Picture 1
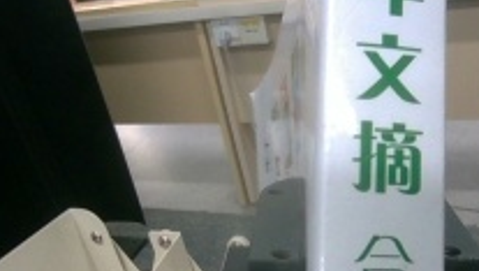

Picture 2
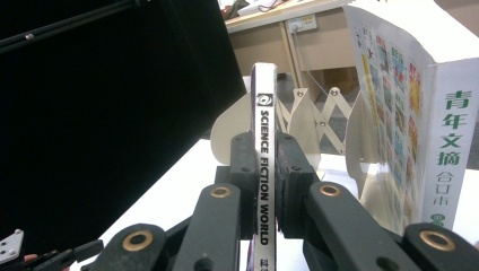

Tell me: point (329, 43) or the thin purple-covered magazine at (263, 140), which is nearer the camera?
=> thin purple-covered magazine at (263, 140)
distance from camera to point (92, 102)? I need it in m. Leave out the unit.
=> 1.14
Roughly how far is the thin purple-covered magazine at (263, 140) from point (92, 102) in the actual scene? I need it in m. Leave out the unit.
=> 1.26
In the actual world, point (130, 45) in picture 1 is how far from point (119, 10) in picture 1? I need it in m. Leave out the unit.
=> 0.11
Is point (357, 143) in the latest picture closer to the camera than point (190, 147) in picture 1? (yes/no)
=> Yes
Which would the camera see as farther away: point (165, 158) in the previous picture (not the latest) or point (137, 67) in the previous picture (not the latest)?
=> point (165, 158) in the previous picture (not the latest)
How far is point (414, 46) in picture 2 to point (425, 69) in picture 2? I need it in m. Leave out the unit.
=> 0.02
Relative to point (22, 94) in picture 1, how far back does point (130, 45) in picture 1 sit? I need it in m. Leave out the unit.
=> 0.25
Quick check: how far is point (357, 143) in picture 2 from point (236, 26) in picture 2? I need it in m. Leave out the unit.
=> 1.56
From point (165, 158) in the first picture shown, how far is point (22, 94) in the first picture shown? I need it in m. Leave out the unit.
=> 0.94
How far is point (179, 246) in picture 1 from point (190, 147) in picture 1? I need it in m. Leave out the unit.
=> 2.08
